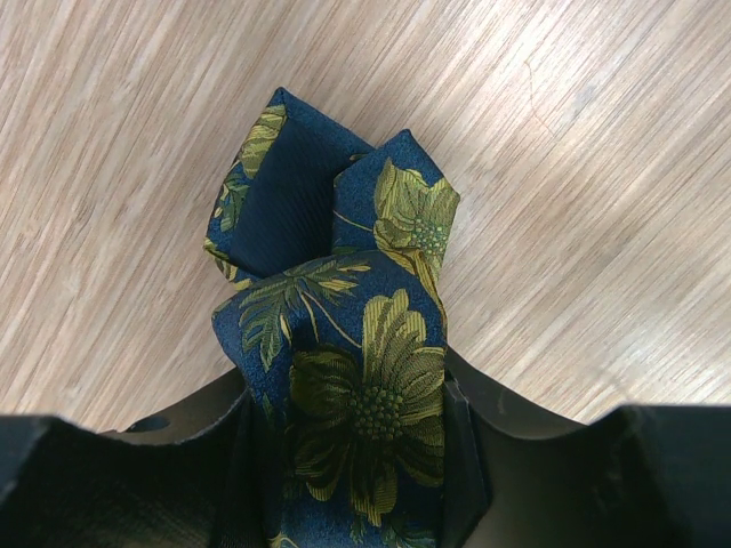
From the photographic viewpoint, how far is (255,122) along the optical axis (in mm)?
126

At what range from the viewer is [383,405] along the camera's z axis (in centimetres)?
9.3

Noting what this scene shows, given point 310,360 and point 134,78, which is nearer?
point 310,360

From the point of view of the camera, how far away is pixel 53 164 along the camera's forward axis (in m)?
0.130

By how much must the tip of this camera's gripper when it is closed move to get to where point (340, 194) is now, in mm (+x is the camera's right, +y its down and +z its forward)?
(-3, -39, -34)

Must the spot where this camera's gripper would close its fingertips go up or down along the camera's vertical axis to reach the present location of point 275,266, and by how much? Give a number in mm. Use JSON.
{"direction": "up", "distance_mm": 21}

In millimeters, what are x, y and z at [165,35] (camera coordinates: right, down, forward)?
(-53, -64, 118)

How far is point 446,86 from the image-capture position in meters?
0.123

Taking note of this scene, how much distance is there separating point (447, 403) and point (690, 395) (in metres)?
0.131

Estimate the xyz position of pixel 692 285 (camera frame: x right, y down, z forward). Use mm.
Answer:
(108, 3, 146)

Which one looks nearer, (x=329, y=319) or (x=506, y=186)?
(x=329, y=319)

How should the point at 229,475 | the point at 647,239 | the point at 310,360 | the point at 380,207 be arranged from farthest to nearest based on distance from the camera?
1. the point at 647,239
2. the point at 380,207
3. the point at 310,360
4. the point at 229,475

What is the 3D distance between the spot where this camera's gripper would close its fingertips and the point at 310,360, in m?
0.057

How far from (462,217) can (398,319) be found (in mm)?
55

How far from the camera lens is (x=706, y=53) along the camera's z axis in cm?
12.0

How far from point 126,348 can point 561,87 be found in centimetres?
16.0

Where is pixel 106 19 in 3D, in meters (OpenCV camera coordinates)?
(-0.068, -0.067, 0.116)

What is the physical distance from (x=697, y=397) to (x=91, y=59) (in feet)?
0.739

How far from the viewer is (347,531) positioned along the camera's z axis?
9.1cm

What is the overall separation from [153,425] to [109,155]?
0.094 meters

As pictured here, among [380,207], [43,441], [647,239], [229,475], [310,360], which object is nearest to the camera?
[43,441]

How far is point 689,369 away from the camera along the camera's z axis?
0.158 meters

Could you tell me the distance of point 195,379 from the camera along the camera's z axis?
0.518 feet

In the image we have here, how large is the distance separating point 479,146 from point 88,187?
0.116 m

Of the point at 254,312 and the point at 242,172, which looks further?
the point at 242,172

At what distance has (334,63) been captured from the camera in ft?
0.396

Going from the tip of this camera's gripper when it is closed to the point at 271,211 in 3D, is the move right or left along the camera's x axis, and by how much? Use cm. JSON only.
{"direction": "left", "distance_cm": 2.2}
